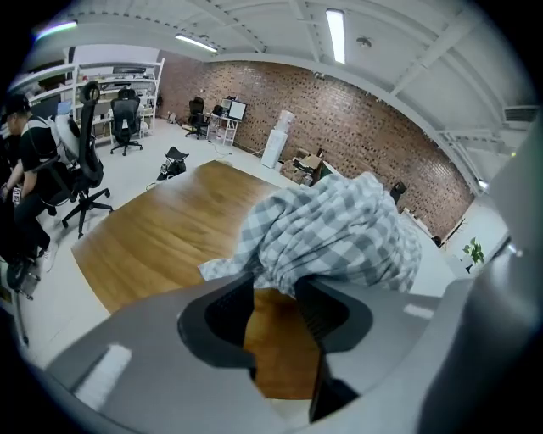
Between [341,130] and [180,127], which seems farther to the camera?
[180,127]

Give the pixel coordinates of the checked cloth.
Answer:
(340, 229)

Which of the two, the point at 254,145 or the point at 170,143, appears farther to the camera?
the point at 254,145

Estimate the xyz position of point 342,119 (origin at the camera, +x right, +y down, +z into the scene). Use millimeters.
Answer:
(1498, -2045, 2263)

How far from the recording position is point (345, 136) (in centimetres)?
238.5

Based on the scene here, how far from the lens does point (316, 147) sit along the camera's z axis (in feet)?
8.942

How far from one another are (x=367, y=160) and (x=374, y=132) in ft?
2.151

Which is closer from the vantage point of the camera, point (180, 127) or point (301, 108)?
point (301, 108)

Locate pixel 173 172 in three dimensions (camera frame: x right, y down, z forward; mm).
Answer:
(-1149, -463, 1218)

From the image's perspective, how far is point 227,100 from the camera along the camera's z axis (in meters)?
2.565

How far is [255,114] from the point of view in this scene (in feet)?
9.416

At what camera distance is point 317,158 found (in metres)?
2.499

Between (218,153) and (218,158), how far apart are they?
1.035ft

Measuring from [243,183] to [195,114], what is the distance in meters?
3.904

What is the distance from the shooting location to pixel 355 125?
2200mm

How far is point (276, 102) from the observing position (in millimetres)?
2582

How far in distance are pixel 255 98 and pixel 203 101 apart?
155.1 cm

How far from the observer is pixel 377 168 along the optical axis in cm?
239.3
